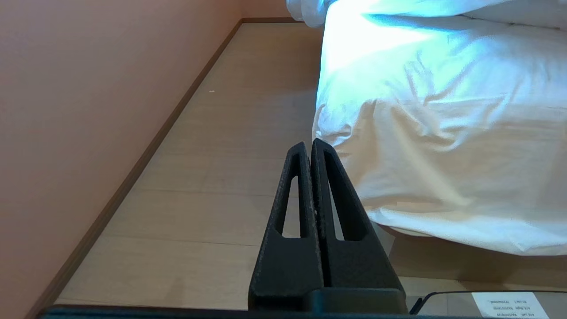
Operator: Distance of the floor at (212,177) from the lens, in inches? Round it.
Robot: 41 in.
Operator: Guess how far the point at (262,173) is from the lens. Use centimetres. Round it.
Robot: 104 cm.
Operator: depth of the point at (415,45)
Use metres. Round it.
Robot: 0.46 m.
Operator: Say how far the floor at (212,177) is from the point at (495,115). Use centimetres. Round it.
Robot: 85 cm.
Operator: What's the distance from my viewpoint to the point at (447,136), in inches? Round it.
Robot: 17 in.
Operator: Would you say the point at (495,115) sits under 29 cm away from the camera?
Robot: No.
